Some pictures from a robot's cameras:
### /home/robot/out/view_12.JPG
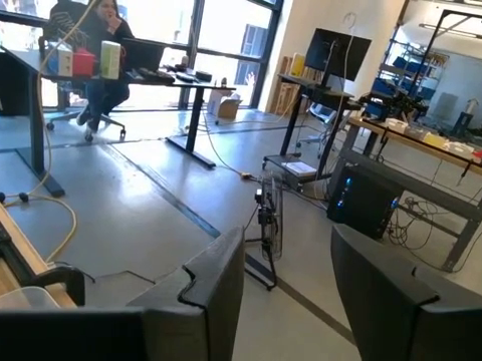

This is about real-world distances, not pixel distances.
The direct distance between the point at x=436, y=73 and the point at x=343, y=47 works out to 2.16 meters.
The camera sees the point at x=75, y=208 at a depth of 2.16 meters.
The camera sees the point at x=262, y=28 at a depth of 5.32 meters.
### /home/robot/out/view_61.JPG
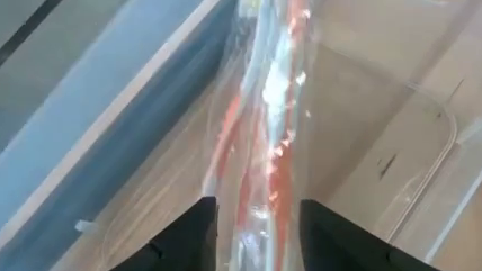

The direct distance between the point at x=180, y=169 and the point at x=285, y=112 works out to 0.07 meters.
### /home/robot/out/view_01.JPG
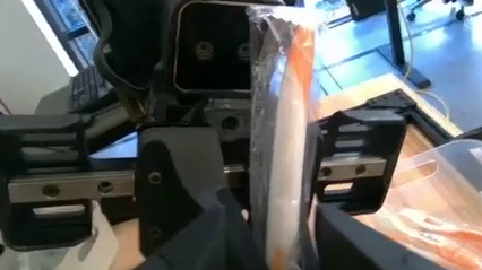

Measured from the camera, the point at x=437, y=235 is 0.34 meters away.
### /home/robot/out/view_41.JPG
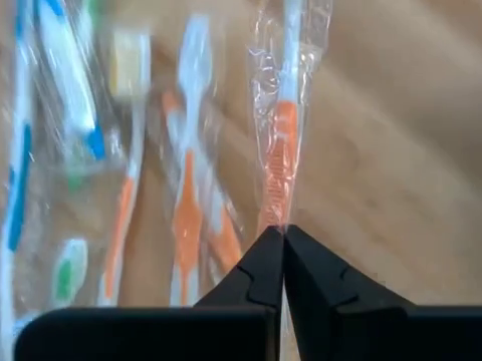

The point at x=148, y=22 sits 0.15 meters from the camera.
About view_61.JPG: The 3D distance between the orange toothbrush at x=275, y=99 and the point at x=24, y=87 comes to 1.51 meters.
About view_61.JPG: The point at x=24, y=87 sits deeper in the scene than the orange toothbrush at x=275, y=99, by 1.23 meters.
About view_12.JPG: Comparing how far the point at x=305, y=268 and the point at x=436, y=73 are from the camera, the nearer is the point at x=305, y=268.
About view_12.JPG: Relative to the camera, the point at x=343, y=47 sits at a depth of 2.75 meters.
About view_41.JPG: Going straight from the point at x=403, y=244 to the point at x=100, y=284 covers 0.15 meters.
